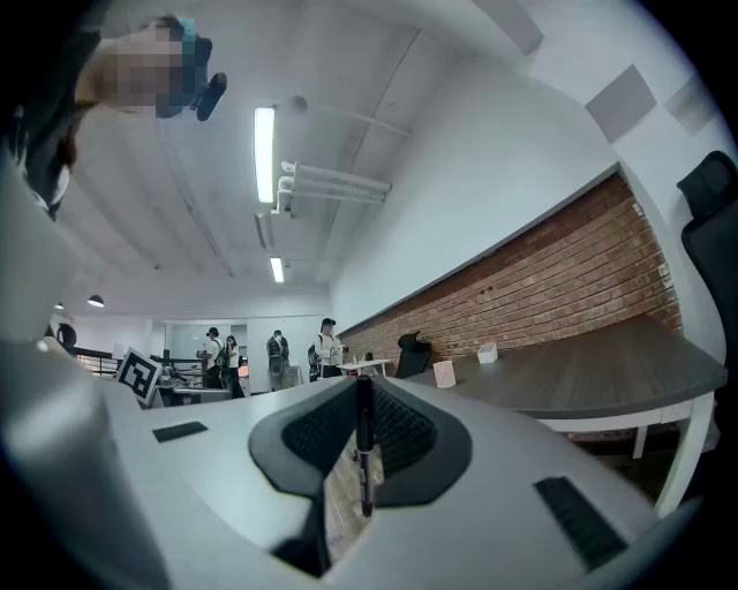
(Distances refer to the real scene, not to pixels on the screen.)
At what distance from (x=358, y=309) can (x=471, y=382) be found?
2.642 m

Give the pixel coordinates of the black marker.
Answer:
[364,449]

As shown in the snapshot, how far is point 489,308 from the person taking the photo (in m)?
1.134

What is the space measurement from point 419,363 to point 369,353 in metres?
1.325

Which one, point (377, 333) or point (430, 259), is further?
point (377, 333)

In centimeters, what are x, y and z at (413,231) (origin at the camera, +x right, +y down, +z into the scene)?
(44.9, -63.2, 170.5)

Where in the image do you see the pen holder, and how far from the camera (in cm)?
(445, 373), 67.4 cm

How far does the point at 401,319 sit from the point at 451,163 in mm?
1764

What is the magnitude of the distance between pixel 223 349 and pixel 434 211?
3562 millimetres

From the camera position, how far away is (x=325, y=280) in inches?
207.84

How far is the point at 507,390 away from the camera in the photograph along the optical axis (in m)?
0.428

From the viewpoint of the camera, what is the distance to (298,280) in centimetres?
509.3

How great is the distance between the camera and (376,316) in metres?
2.811

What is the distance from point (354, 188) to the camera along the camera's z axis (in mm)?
1993

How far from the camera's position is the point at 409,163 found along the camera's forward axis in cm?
164.6

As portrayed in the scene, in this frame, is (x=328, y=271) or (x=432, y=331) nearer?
(x=432, y=331)

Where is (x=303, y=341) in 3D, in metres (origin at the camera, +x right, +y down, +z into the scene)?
(-1.897, 1.425, 4.722)

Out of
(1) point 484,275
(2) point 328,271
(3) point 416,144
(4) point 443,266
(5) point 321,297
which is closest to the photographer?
(1) point 484,275

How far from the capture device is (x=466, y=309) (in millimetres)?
1324
